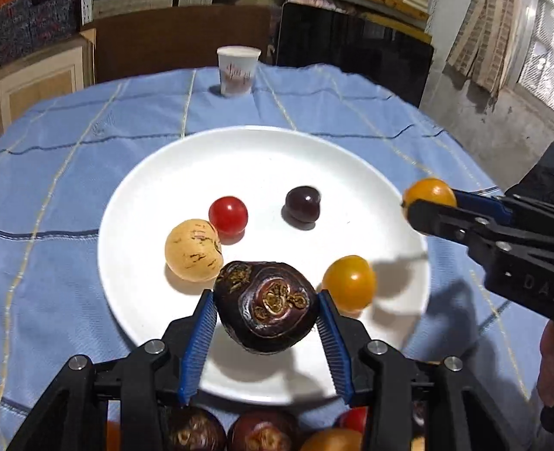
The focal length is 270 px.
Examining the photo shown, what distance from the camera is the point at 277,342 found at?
0.099 m

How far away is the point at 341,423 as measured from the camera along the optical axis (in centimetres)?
11.9

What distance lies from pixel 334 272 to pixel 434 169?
28.0cm

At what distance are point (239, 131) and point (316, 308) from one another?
0.216 metres

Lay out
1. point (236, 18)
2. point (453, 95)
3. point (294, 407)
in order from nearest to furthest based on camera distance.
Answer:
point (294, 407), point (236, 18), point (453, 95)

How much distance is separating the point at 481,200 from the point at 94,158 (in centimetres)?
38.5

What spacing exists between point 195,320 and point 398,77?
1.681 meters

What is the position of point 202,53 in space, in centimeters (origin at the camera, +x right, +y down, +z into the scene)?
(-33.3, -79.6, 100.7)

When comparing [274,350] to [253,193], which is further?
[253,193]

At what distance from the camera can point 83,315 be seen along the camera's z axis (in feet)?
0.484

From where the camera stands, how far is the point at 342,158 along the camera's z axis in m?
0.270

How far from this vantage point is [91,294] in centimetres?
16.0

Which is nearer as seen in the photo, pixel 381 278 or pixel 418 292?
pixel 418 292

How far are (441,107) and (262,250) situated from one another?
1.735 m

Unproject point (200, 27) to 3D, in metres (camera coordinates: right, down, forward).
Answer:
(-0.333, -0.899, 0.919)

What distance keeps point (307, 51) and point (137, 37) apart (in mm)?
794

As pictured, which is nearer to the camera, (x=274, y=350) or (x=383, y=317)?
(x=274, y=350)

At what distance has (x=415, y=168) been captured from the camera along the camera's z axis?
13.11 inches

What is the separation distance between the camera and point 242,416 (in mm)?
117

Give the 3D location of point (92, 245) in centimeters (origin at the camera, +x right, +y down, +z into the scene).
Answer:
(-15.8, 1.6, 18.8)

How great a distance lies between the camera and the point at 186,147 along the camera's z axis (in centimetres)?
24.3

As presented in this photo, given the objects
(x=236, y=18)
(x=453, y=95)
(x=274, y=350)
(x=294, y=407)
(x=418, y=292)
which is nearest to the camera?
(x=274, y=350)

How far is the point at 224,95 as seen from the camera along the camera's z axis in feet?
1.371
